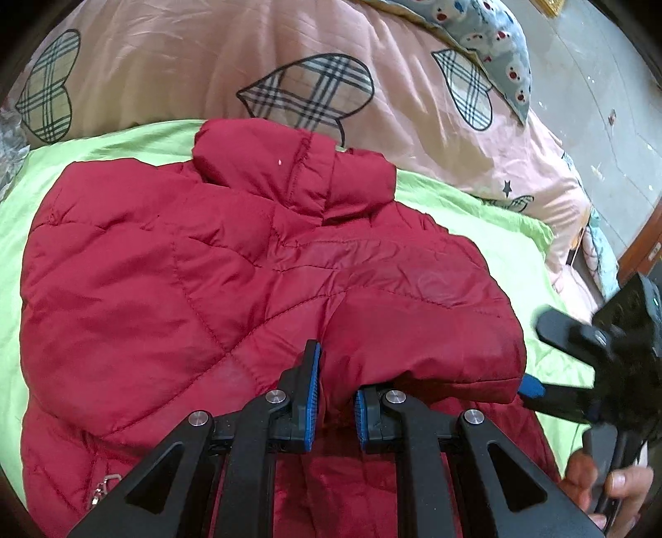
Depth-wise, which is further back, the red sleeve at (413, 330) or the spot at (467, 203)?
=> the spot at (467, 203)
Depth-wise, which is further back, the red quilted jacket at (166, 269) or the spot at (479, 96)?
=> the spot at (479, 96)
Depth-wise, which is further back, the spot at (495, 240) or the spot at (512, 207)?
=> the spot at (512, 207)
Depth-wise, which is further back, the spot at (304, 318) or the spot at (307, 258)?
=> the spot at (307, 258)
is the spot at (121, 275) closer than 7 centimeters to the camera
Return a boolean.
=> false
In three-dimensional space, how far apart are the red sleeve at (413, 330) and the red quilted jacket at (166, 269)? No need to be exact.
=> 12 centimeters
I'm wondering how far the spot at (307, 258) is from the spot at (479, 96). No need to be exact.
=> 35 centimeters
